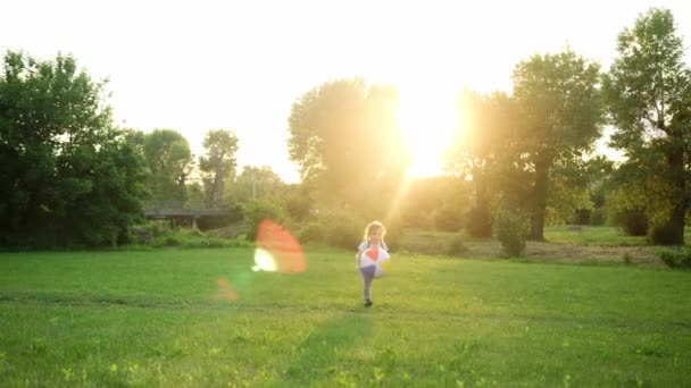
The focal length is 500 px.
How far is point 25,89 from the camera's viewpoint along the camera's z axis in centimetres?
3641

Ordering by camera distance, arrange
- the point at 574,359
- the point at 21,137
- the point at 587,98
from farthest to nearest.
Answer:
1. the point at 587,98
2. the point at 21,137
3. the point at 574,359

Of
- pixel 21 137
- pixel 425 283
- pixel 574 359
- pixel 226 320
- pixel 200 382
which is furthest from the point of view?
pixel 21 137

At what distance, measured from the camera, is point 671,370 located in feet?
26.2

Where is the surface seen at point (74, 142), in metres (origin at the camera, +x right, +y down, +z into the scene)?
(-20.85, -3.98, 38.56)

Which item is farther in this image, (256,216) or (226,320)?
(256,216)

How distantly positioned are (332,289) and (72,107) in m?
31.2

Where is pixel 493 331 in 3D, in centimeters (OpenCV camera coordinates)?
(312, 291, 1056)

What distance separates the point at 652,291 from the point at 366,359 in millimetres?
14043

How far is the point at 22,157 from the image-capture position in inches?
1401

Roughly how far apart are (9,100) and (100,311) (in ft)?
101

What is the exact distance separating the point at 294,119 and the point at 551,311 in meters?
56.3

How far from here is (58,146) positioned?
37812 mm

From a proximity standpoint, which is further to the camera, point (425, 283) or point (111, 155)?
point (111, 155)

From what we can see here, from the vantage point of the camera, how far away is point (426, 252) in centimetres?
3797

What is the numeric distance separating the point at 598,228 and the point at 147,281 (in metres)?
66.4

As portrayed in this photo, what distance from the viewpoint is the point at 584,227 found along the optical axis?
73000mm

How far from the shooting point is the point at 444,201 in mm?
61812

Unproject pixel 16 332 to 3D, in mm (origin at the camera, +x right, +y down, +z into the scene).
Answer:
(-6542, 2768, 9969)

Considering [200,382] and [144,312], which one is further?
[144,312]

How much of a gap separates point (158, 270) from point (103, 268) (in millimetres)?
2955

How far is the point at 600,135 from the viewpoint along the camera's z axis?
4422 centimetres

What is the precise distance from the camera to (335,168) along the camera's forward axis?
209 feet
